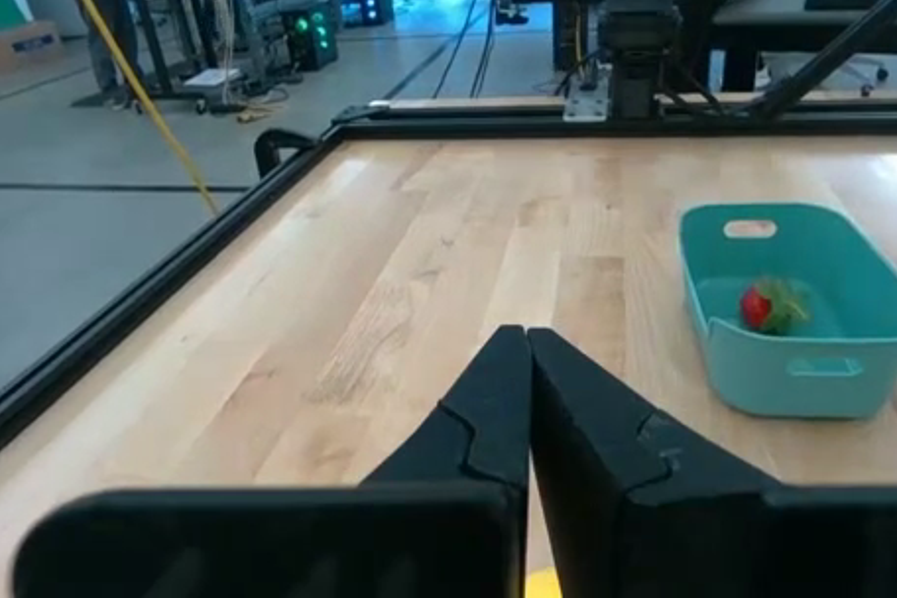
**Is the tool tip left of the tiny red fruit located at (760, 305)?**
yep

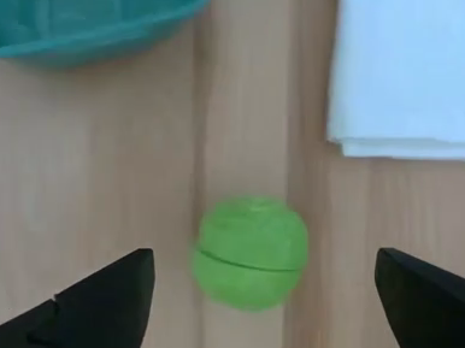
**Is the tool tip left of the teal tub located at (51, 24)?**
nope

